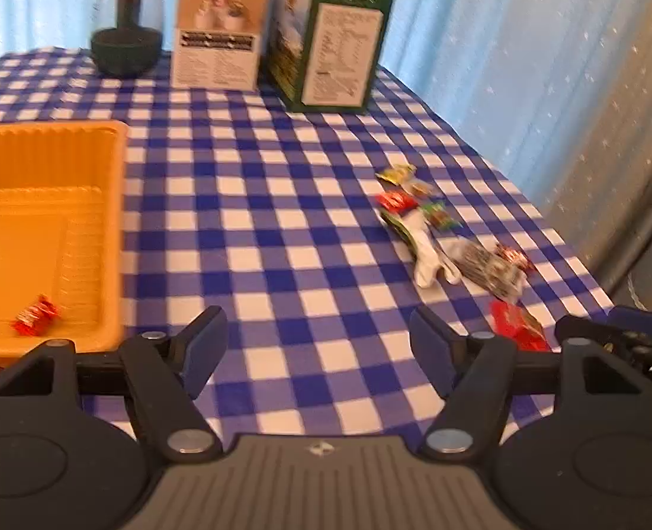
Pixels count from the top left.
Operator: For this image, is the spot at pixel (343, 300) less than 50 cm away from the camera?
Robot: yes
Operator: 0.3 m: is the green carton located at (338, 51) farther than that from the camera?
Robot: yes
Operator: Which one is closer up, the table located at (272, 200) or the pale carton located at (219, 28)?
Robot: the table
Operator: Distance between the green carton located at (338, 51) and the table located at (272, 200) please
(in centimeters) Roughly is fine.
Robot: approx. 26 cm
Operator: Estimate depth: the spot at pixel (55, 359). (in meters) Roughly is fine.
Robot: approx. 0.08 m
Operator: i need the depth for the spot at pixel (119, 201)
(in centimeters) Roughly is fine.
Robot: approx. 32 cm
